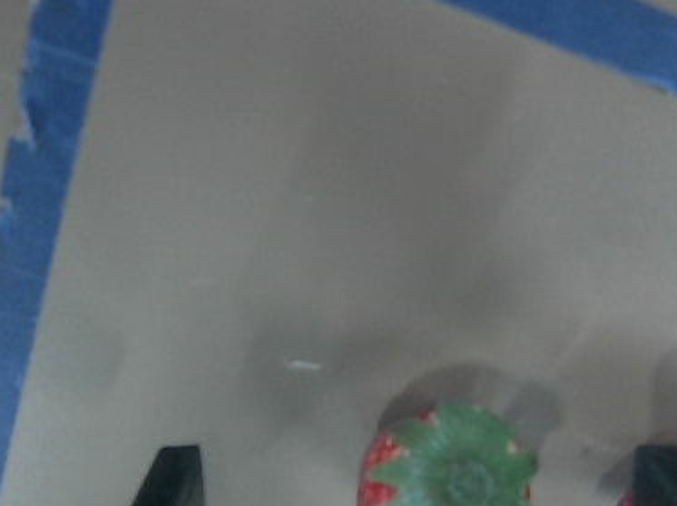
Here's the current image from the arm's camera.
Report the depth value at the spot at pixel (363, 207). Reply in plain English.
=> The distance from the camera to the spot at pixel (363, 207) comes out to 13.1 cm.
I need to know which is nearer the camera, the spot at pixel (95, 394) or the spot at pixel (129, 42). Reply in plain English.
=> Looking at the spot at pixel (95, 394) and the spot at pixel (129, 42), the camera sits closer to the spot at pixel (129, 42).
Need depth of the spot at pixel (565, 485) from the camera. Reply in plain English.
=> From the viewpoint of this photo, the spot at pixel (565, 485) is 16.6 cm away.
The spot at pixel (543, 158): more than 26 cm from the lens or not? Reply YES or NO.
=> NO
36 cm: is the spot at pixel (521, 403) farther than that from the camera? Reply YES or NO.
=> NO
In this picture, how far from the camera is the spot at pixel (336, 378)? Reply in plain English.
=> The range from the camera to the spot at pixel (336, 378) is 15.1 cm.
